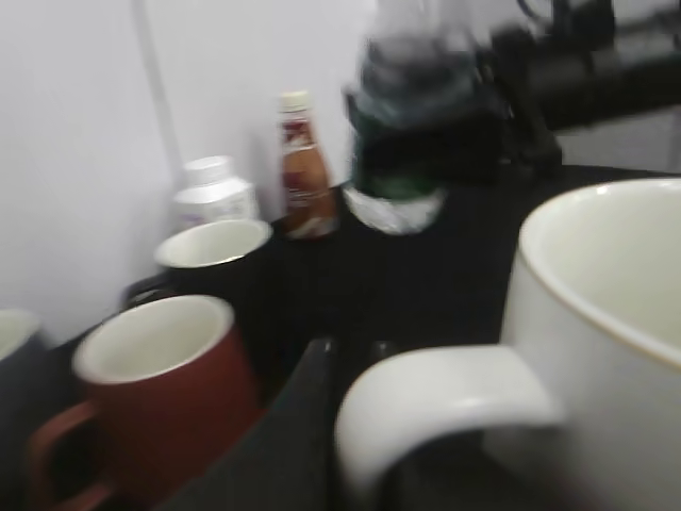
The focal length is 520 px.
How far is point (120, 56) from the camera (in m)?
0.500
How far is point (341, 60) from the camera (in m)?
0.785
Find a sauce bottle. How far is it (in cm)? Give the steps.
Position in the image: (302, 164)
Edge pixels: (302, 92), (312, 237)
Span in pixels = √((312 − 302)² + (237 − 92)²) = 145 px
Physical span ≈ 16.2 cm
Depth = focal length × physical span / span in pixels = 520 × 16.2 / 145 = 58.1 cm
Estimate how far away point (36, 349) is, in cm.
33.4
